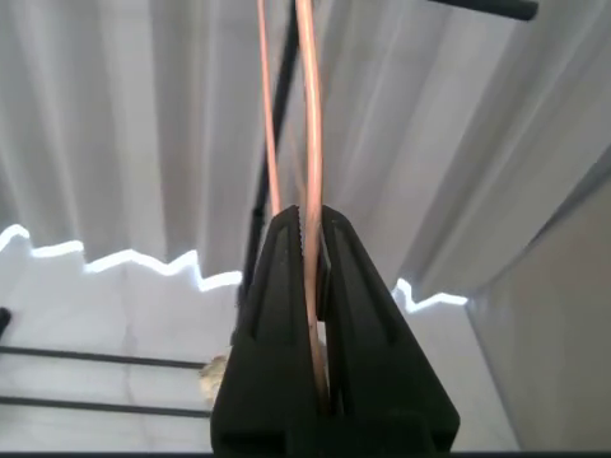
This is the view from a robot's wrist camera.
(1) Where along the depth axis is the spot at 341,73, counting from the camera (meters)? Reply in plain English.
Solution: The depth of the spot at 341,73 is 0.929 meters.
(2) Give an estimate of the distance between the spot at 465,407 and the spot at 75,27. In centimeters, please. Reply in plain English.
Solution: In the real scene, the spot at 465,407 and the spot at 75,27 are separated by 151.7 centimeters, point to point.
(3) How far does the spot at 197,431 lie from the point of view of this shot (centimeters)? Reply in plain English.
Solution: The spot at 197,431 sits 109.7 centimeters from the camera.
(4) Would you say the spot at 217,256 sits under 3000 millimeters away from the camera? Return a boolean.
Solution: True
